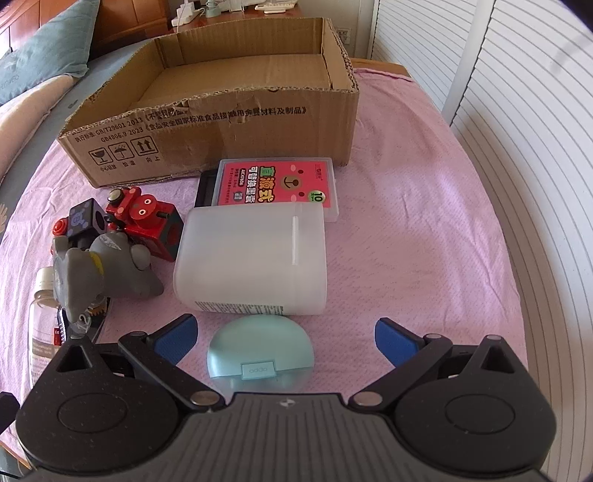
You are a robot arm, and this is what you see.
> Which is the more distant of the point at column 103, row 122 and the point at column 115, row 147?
the point at column 115, row 147
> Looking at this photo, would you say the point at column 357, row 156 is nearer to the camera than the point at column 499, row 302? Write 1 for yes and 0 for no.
0
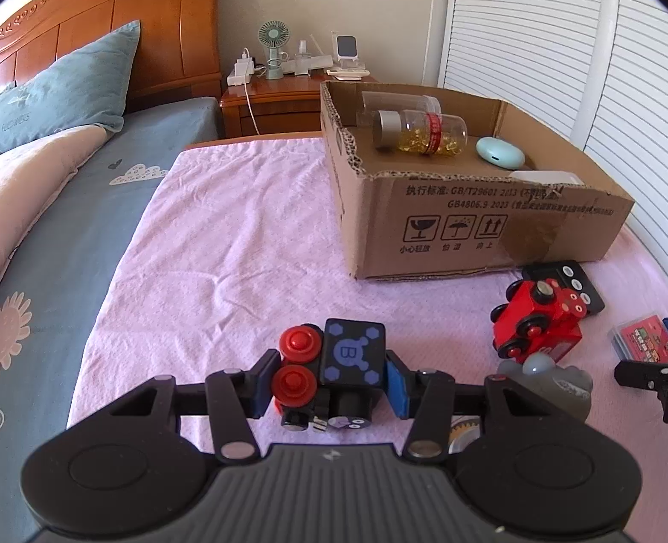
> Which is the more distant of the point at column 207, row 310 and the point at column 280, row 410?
the point at column 207, row 310
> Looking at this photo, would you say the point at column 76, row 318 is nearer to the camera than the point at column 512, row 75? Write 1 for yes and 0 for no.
1
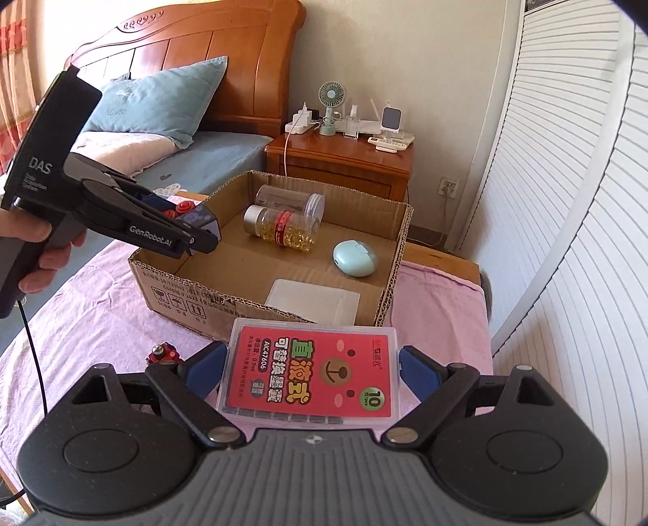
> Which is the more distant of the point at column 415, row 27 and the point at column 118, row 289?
the point at column 415, row 27
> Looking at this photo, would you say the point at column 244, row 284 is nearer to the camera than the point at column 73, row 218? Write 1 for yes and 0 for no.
0
